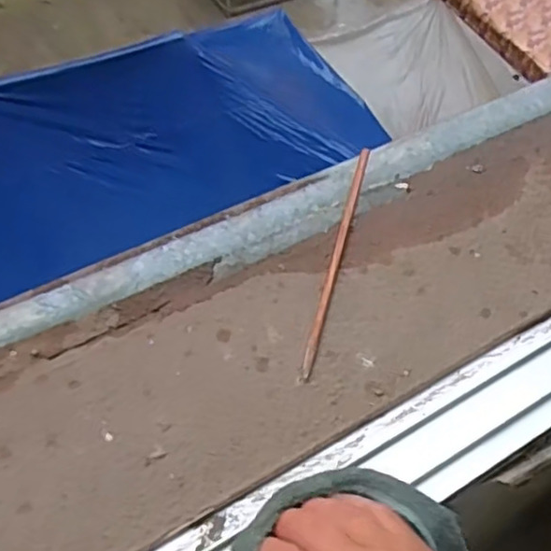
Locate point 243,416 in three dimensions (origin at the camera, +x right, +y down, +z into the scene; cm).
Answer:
(-1.9, 9.0, 42.3)

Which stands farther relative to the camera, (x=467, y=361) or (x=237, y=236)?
(x=237, y=236)

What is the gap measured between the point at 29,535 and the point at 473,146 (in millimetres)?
451

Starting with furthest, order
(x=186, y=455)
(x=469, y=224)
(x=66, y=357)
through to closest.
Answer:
(x=469, y=224), (x=66, y=357), (x=186, y=455)

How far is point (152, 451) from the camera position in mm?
415

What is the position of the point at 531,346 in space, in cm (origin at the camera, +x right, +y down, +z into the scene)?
(18.2, 5.0, 44.7)

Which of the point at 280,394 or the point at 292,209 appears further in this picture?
the point at 292,209

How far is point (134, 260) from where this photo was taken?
0.51 meters

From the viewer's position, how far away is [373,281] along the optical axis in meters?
0.48

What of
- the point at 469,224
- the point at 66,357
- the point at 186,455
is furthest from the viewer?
the point at 469,224

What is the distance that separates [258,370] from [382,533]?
0.487 feet

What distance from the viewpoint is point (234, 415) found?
1.391 ft

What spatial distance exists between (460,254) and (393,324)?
8.5cm

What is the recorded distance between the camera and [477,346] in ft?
1.47

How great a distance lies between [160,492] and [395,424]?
0.15 meters

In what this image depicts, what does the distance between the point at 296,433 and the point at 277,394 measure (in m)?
0.03

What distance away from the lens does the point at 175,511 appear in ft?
1.29

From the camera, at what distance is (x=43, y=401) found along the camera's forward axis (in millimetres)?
437

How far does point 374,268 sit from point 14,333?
25.6 cm

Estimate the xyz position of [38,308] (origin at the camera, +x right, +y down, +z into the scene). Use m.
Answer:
(-0.162, 0.024, 0.483)

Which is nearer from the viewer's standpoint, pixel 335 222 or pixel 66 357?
pixel 66 357

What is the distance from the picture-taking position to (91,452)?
416 millimetres

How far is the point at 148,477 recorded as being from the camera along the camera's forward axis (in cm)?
40.6
